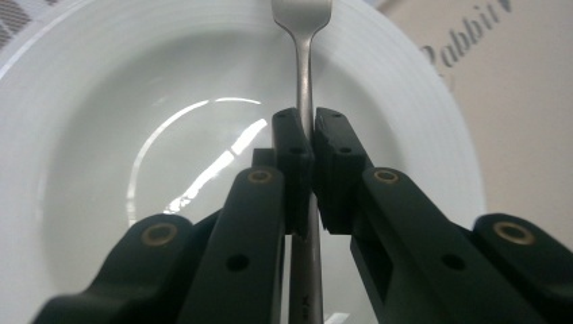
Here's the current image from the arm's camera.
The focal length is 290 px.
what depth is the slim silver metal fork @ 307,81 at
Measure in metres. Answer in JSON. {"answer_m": 0.113}
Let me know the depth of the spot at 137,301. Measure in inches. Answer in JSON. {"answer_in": 1.9}
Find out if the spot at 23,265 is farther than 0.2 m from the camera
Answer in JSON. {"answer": false}
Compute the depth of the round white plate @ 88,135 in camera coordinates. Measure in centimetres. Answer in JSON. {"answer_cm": 12.8}
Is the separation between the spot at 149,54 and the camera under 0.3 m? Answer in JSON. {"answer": true}
